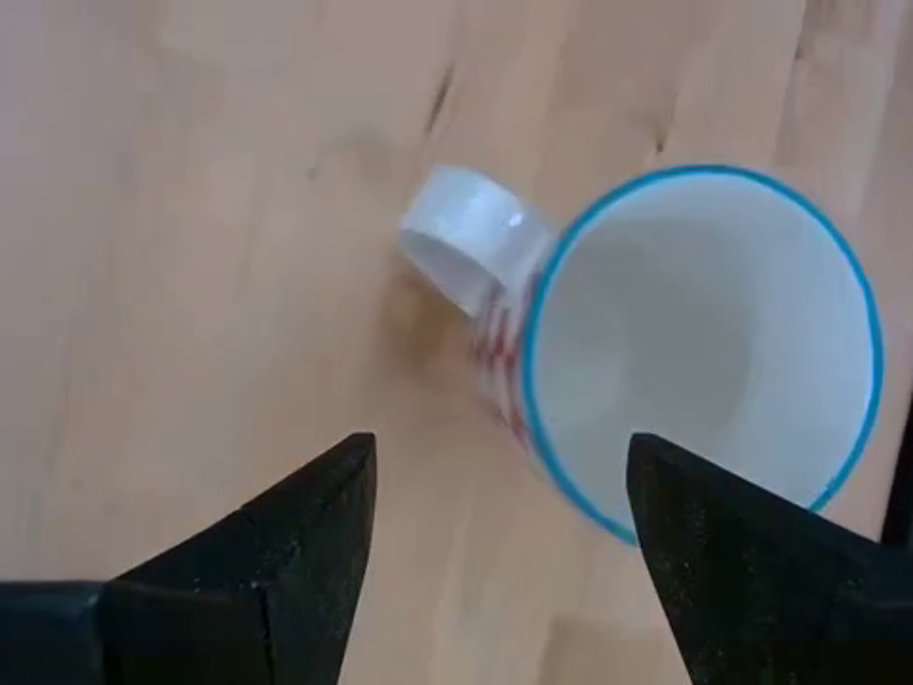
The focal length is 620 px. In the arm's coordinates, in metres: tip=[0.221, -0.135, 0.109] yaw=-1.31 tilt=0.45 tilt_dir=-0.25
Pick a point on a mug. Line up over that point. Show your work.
Mug: pixel (676, 324)
Where the gripper would land: (395, 414)
Gap right in the picture ≈ 0.106 m
Gap up in the picture ≈ 0.034 m
Picture right, in the arm's axes = (cos(yaw), sin(yaw)) = (cos(-1.31), sin(-1.31)) = (0.258, -0.966)
Picture up, in the arm's axes = (-sin(yaw), cos(yaw)) = (0.966, 0.258)
Move = gap right × picture right + gap up × picture up = 0.106 × (0.258, -0.966) + 0.034 × (0.966, 0.258) = (0.060, -0.094) m
New position = tip + move = (0.221, -0.135) + (0.060, -0.094) = (0.281, -0.229) m
Distance to move = √(0.060² + (-0.094)²) = 0.112 m
Lined up already (within 0.02 m)? 0.112 ≥ 0.02, so no
